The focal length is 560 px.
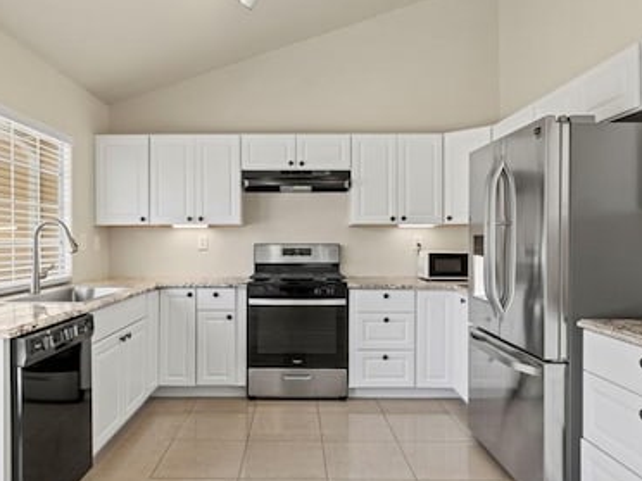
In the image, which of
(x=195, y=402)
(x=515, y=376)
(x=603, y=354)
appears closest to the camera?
(x=603, y=354)

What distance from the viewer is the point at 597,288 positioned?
2.43 m

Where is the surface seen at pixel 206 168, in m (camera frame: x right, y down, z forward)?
(-0.95, -0.60, 4.53)

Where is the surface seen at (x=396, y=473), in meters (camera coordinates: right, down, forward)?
(0.39, 1.24, 2.99)

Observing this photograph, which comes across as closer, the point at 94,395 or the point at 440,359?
the point at 94,395

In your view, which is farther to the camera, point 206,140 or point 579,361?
point 206,140

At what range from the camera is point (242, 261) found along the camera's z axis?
4909 mm

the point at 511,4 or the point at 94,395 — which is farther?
the point at 511,4

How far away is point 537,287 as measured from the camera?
8.52ft

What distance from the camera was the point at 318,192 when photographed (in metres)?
4.77

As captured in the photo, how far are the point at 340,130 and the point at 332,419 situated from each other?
2449 millimetres

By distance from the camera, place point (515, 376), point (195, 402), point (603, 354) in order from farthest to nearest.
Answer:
point (195, 402) → point (515, 376) → point (603, 354)

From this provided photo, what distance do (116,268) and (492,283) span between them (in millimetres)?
3338

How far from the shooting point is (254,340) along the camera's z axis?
4.26 metres

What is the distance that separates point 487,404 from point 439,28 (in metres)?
3.31

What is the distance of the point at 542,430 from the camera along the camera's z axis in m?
2.53

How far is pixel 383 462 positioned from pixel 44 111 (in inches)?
120

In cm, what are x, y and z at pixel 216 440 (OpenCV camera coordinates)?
(-65, 124, 343)

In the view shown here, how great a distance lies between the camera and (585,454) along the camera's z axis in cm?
238

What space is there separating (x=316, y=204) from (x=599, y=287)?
2808mm

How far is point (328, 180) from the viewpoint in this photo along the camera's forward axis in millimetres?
4522

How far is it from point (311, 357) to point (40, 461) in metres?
2.33

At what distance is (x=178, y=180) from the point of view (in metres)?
4.54
